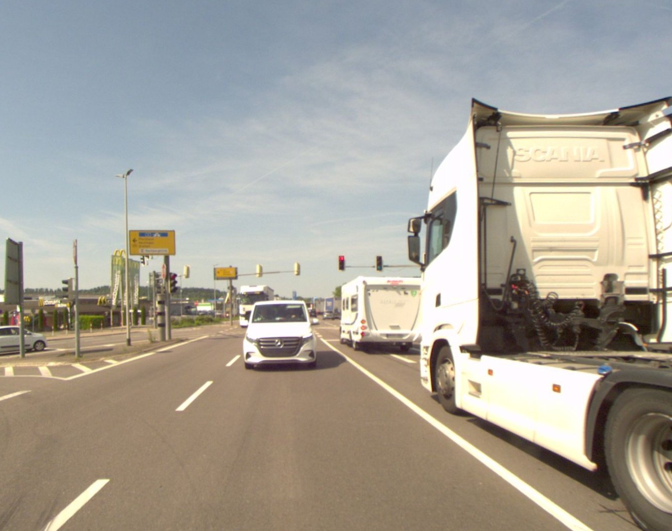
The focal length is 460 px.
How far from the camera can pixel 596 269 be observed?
20.1 feet

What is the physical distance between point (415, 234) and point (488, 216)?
5.66 ft

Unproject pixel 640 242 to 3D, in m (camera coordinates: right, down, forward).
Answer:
(3.72, -0.23, 6.28)

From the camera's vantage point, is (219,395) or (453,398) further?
(219,395)

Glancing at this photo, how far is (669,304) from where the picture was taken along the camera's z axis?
6.11 m

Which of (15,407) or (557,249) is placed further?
(15,407)

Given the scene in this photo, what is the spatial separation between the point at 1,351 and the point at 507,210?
25.7 metres

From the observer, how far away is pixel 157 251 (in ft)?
81.7

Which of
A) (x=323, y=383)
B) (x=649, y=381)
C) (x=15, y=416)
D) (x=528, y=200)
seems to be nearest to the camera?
(x=649, y=381)

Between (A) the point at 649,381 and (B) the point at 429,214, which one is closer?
(A) the point at 649,381

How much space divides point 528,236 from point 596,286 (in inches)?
40.9

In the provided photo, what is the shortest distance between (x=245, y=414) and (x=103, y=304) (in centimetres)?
6633

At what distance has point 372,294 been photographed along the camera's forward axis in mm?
15506

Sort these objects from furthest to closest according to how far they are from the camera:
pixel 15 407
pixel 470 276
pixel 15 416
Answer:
1. pixel 15 407
2. pixel 15 416
3. pixel 470 276

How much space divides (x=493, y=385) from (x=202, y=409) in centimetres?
486

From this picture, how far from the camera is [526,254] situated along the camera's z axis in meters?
6.01

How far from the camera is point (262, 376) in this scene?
11.3 meters

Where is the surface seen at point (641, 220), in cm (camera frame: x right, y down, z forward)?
(374, -51, 634)

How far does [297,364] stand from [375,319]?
3.22 metres

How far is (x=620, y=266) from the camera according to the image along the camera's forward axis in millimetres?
6169

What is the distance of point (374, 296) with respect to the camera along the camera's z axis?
15564 mm

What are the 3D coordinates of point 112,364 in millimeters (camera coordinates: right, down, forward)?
(-7693, 3373, 14675)

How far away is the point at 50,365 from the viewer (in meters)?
15.1
